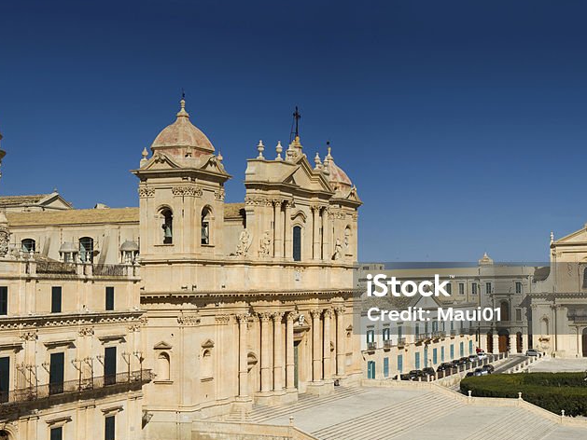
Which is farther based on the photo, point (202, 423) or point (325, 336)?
point (325, 336)

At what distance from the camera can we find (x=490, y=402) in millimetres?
61332

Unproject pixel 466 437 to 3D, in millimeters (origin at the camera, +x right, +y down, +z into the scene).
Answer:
(8531, 10778, 49960)

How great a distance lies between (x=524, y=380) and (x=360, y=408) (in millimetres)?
21283

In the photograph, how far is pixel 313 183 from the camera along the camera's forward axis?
196 ft

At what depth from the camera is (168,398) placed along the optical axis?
48.6 metres

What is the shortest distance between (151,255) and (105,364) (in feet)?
21.7

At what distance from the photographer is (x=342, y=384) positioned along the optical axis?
6403cm

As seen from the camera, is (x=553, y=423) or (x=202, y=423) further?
(x=553, y=423)

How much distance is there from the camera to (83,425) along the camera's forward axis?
42800 millimetres

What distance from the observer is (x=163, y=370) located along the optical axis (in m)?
48.8

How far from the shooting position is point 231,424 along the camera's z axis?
1858 inches

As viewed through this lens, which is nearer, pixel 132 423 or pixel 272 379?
pixel 132 423

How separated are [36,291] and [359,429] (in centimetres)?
1821

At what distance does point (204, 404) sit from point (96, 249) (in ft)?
35.4

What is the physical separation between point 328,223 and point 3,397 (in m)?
28.2

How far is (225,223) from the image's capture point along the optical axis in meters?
54.9

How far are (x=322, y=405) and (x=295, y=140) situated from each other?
15.9 m

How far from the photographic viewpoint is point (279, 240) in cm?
5554

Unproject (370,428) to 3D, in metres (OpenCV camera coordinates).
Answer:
(3.88, 10.47, 50.55)

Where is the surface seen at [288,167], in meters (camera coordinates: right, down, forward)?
(-0.26, -2.94, 56.09)
